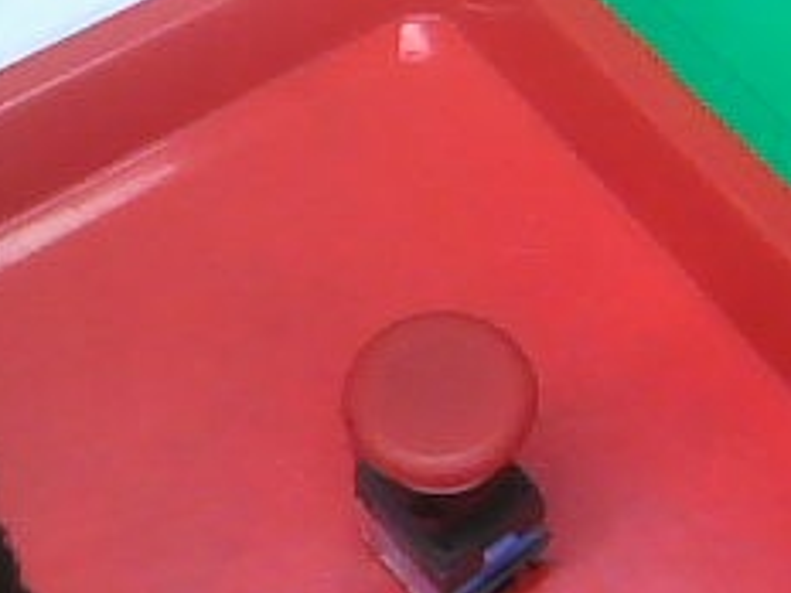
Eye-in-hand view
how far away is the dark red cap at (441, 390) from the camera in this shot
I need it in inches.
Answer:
About 12.6 in.
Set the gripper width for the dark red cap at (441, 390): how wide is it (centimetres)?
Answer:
About 3.6 cm.
